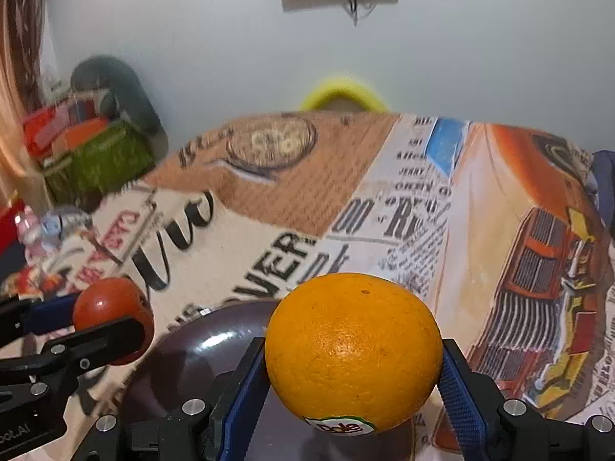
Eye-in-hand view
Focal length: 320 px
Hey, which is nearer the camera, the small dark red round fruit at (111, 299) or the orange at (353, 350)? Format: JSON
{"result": "orange"}

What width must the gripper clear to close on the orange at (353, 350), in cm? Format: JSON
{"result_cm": 5.9}

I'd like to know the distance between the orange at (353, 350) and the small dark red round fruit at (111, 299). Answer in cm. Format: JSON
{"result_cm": 12.1}

